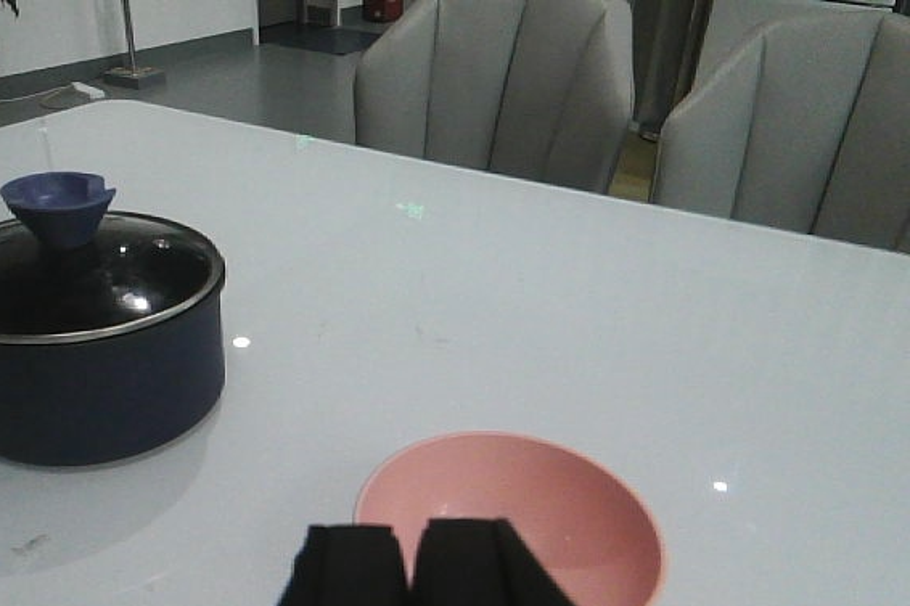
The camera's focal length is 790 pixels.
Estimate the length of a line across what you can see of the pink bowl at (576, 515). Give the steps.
True size ≈ 13.2 cm
Edges: (374, 472), (662, 568)
Size in the image = √((662 − 374)² + (568 − 472)²) = 304 px
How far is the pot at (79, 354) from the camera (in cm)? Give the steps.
True size ≈ 12.3 cm
Edges: (53, 246), (53, 463)
Size in the image = 463 − 246 = 217 px
Depth = focal length × true size / size in the image = 790 × 12.3 / 217 = 44.8 cm
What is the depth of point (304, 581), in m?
0.096
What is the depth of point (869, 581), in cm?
41.3
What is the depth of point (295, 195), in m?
0.849
